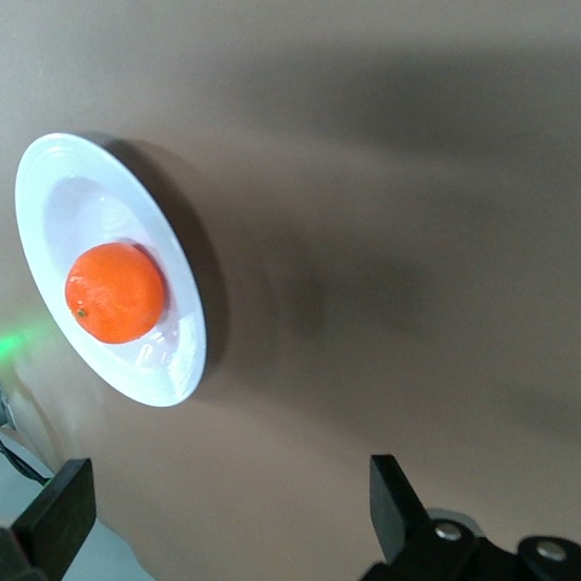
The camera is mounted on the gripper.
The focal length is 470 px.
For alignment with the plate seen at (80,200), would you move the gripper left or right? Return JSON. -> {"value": "left"}
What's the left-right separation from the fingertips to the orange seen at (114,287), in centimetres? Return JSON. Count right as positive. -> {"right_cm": -9.0}
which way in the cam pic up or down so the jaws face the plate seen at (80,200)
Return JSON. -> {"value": "up"}
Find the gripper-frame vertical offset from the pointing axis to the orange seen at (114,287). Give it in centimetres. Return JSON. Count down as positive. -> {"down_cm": -4.5}
